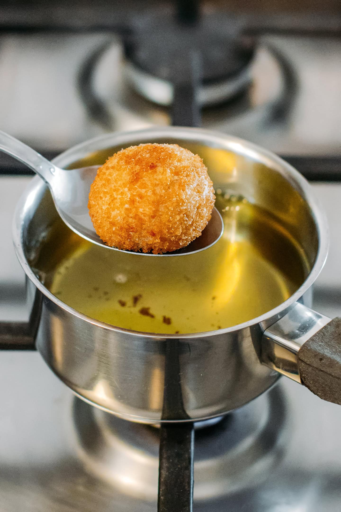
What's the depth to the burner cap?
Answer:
47.1 centimeters.
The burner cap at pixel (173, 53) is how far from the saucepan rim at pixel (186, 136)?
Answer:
10.3 centimeters.
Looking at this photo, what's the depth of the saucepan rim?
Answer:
38.8 centimeters.
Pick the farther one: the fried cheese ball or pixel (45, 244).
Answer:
Pixel (45, 244).
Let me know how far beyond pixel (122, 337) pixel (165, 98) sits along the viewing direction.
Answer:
18.3 centimeters.
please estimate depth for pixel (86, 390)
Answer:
31.1 centimeters.
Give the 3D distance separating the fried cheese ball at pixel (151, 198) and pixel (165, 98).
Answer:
15.6 centimeters.
